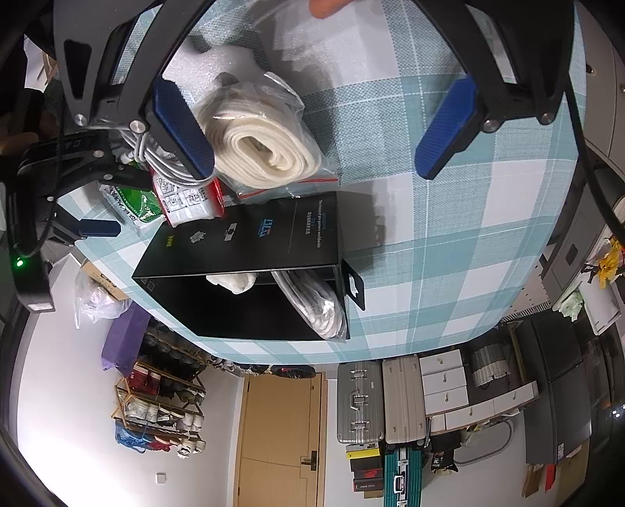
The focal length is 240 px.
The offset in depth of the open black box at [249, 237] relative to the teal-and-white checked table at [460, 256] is -0.070 metres.
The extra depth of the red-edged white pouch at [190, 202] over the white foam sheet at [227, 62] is 0.072 metres.
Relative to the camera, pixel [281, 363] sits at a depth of 0.550 metres.
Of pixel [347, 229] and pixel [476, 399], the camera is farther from pixel [476, 399].
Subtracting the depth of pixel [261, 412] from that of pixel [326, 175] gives -1.853 metres.
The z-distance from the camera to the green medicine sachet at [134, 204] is 0.179 metres.
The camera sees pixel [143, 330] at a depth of 1.102 metres.
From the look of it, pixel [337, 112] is 0.138 metres from the camera.
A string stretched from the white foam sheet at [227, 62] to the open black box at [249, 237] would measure 0.117 metres.
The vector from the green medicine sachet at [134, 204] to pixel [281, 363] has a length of 0.507 metres.
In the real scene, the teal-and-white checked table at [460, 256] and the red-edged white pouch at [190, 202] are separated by 0.273 metres, point to point.
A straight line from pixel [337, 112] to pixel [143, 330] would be 1.529 metres long.
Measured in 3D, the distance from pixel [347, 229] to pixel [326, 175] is 0.059 metres.
